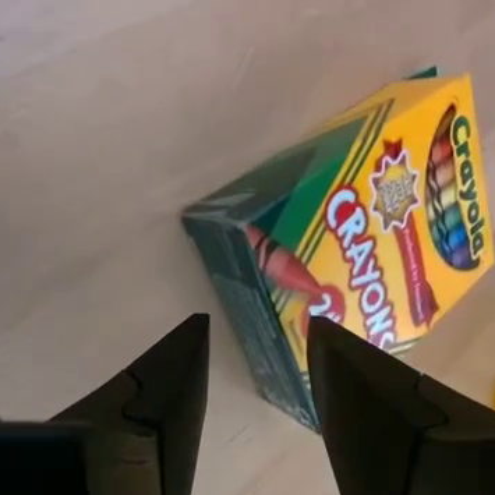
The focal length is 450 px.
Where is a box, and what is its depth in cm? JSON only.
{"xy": [342, 236], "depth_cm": 12.1}
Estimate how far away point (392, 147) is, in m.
0.126
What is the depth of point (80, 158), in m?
0.108
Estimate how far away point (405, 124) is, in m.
0.127
